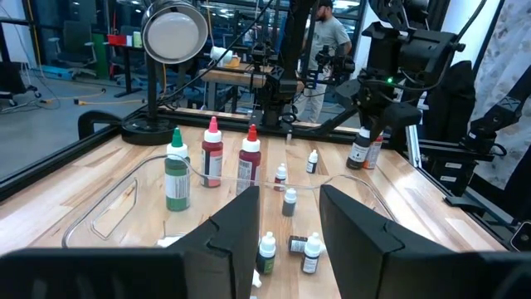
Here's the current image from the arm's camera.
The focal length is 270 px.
Query: What depth does the camera see the green bottle at x=177, y=171 at?
Result: Around 37.0 cm
Query: What depth does the camera see the white cap at x=268, y=247 at?
Result: Around 29.6 cm
Query: I'd like to know the width of the green bottle at x=177, y=171.
Result: Around 3.1 cm
Query: Quick question, how long is the green bottle at x=177, y=171?
Result: Around 12.2 cm
Query: What's the length of the vector from the white cap at x=268, y=247 to the green bottle at x=177, y=171?
Result: Around 16.5 cm
